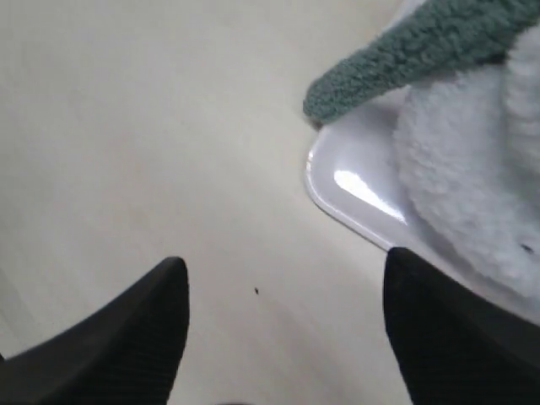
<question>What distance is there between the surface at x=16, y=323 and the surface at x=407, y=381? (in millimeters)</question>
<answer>321 mm</answer>
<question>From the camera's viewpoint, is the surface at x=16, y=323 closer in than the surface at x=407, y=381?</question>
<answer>no</answer>
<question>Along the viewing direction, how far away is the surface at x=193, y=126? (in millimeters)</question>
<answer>326 mm</answer>
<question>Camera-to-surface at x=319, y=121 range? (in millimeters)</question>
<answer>303 mm</answer>
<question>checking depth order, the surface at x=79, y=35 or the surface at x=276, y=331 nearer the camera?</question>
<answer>the surface at x=276, y=331</answer>
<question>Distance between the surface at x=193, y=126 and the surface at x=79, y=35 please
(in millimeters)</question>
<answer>140 mm</answer>
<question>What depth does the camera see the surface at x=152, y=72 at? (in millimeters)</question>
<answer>343 mm</answer>
